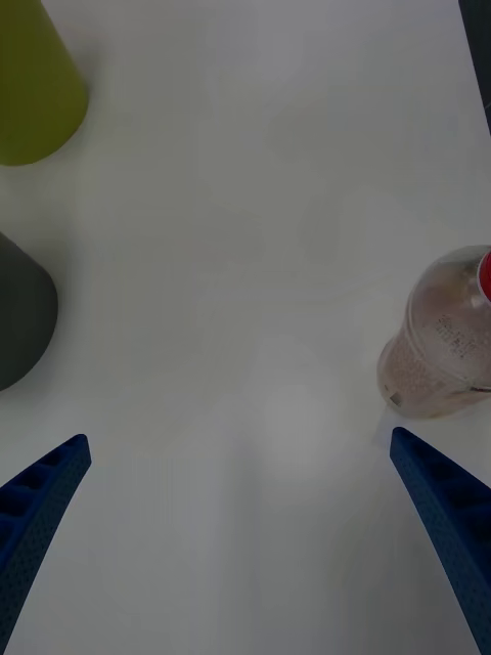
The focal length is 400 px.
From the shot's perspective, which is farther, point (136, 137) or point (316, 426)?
point (136, 137)

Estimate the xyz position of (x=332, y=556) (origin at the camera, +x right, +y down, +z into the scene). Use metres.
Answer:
(0.064, 0.163, 0.287)

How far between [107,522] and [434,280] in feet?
0.99

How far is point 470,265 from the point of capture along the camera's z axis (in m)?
0.16

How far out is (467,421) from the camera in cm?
29.6

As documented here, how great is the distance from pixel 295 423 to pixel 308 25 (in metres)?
0.43

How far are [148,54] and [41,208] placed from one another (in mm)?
229

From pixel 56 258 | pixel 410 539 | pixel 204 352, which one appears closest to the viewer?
pixel 410 539

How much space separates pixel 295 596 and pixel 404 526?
0.303 ft

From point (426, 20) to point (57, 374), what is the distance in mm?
513

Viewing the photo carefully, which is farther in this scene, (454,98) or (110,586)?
(454,98)

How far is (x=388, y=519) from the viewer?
287 millimetres

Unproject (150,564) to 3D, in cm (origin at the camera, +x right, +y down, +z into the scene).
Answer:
(-7.2, 18.1, 30.8)

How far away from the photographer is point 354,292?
1.123 feet

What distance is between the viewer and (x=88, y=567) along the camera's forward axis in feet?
1.04

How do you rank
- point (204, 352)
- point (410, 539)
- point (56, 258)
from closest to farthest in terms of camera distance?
point (410, 539), point (204, 352), point (56, 258)

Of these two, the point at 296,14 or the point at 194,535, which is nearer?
the point at 194,535

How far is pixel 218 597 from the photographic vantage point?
0.959ft

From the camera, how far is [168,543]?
1.016 feet

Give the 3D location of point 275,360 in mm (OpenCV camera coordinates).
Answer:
(27, 26, 338)

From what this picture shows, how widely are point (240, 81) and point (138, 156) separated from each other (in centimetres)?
14.0

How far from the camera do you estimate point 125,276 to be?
390mm

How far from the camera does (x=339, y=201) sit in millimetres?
371
